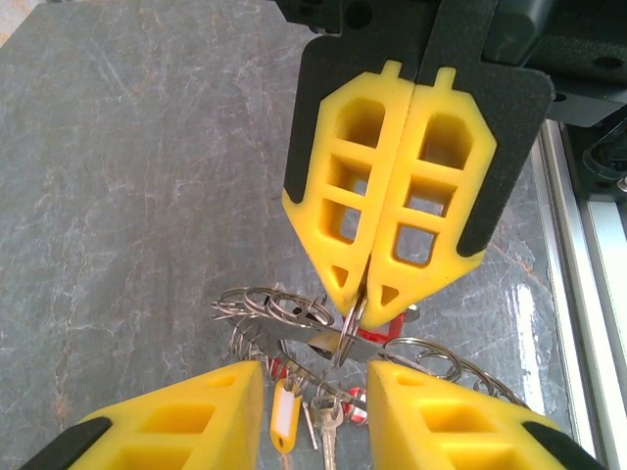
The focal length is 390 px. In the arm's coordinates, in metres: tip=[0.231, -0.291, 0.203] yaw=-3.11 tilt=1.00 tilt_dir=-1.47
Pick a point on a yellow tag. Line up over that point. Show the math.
Yellow tag: at (284, 416)
Spot straight below the gripper: (346, 436)
Error right in the image ~ -0.038 m
Error up in the image ~ 0.009 m
Image right, in the arm's axes = (cos(yaw), sin(yaw)) = (cos(-3.11), sin(-3.11)) = (-1.000, -0.032)
Image up, in the arm's axes = (-sin(yaw), cos(yaw)) = (0.032, -1.000)
Move = error right * image right + error up * image up = -0.038 * (-1.000, -0.032) + 0.009 * (0.032, -1.000) = (0.038, -0.008) m
New position = tip + move = (0.231, -0.291) + (0.038, -0.008) = (0.269, -0.299) m
Length of the move = sqrt(0.038**2 + (-0.008)**2) = 0.039 m
Lined up already (within 0.02 m)? 0.039 >= 0.02, so no
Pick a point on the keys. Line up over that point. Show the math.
Keys: at (328, 431)
Spot straight below the gripper: (346, 436)
Error right in the image ~ -0.012 m
Error up in the image ~ 0.002 m
Image right, in the arm's axes = (cos(yaw), sin(yaw)) = (cos(-3.11), sin(-3.11)) = (-1.000, -0.032)
Image up, in the arm's axes = (-sin(yaw), cos(yaw)) = (0.032, -1.000)
Move = error right * image right + error up * image up = -0.012 * (-1.000, -0.032) + 0.002 * (0.032, -1.000) = (0.012, -0.002) m
New position = tip + move = (0.231, -0.291) + (0.012, -0.002) = (0.243, -0.293) m
Length of the move = sqrt(0.012**2 + (-0.002)**2) = 0.012 m
Lined up already (within 0.02 m)? 0.012 < 0.02, so yes
